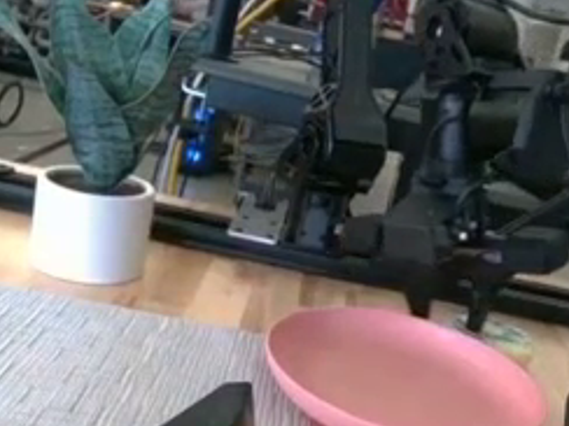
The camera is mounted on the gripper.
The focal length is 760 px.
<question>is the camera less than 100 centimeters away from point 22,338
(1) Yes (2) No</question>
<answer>(1) Yes</answer>
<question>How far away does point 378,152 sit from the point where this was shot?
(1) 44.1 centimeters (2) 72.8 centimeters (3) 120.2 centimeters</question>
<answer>(2) 72.8 centimeters</answer>
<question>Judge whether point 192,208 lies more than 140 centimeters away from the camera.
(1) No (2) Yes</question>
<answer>(1) No</answer>
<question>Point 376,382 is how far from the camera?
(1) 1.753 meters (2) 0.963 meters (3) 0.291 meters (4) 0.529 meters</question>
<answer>(4) 0.529 meters</answer>
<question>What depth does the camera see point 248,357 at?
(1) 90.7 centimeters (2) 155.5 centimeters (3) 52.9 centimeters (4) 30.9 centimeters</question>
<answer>(3) 52.9 centimeters</answer>
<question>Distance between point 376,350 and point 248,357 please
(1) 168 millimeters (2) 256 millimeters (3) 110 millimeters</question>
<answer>(3) 110 millimeters</answer>
